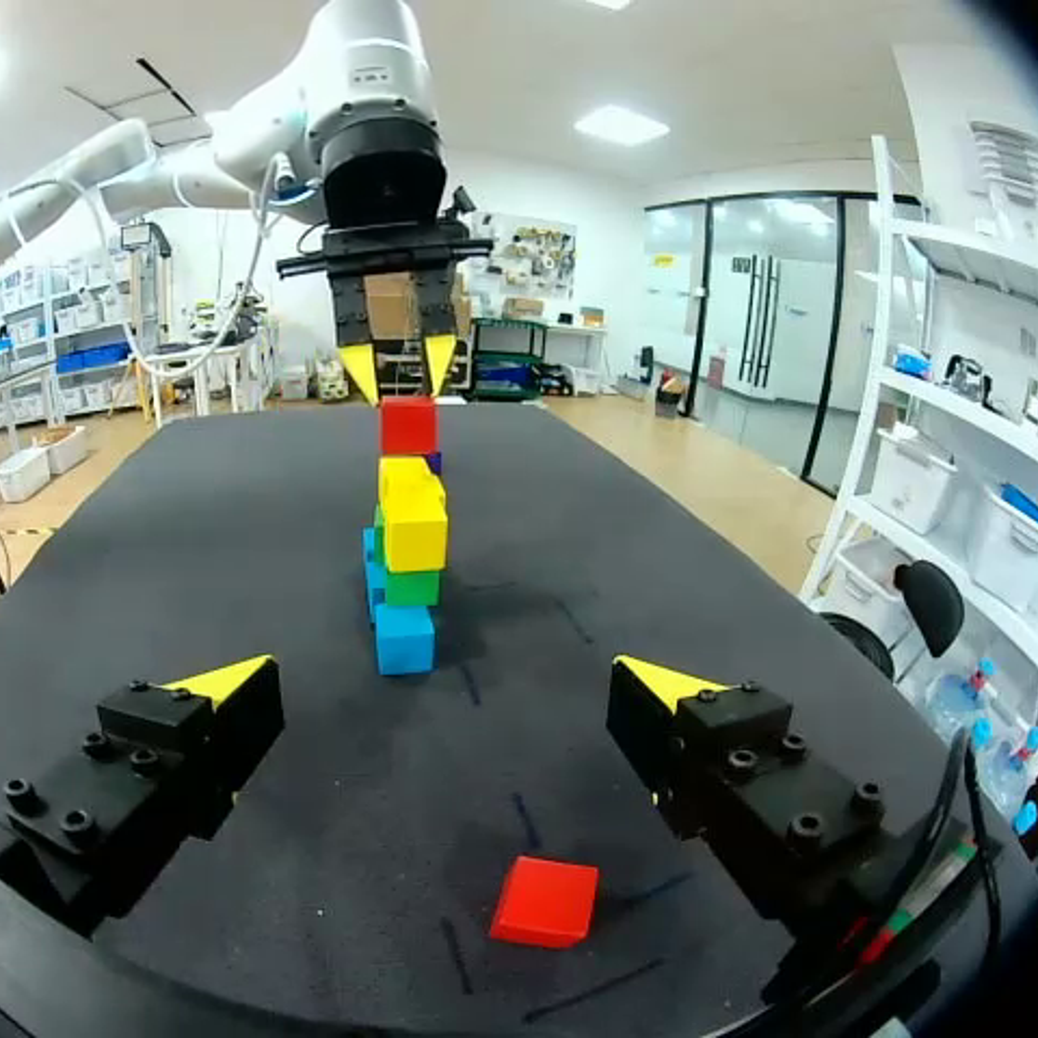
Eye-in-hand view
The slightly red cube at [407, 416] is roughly 3.1cm across.
